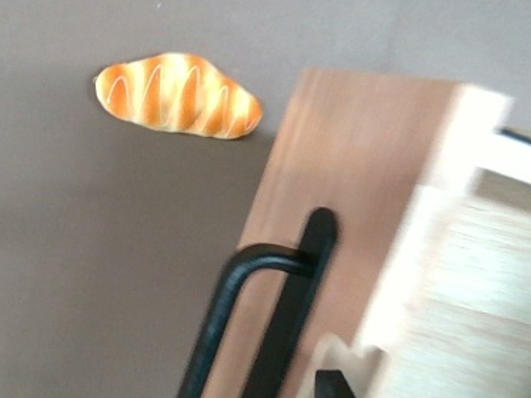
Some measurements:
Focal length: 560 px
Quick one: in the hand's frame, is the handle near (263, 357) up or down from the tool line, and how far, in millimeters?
29 mm down
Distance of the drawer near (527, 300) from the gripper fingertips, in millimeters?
245 mm
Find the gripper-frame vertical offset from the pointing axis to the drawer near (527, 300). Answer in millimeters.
38 mm down
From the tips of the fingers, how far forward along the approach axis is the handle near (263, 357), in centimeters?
5.3 cm
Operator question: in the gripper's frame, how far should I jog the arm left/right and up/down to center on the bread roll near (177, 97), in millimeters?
5 mm to the right and 69 mm up
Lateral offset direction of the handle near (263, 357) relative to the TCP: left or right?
Right
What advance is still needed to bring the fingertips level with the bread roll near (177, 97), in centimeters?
27.6 cm
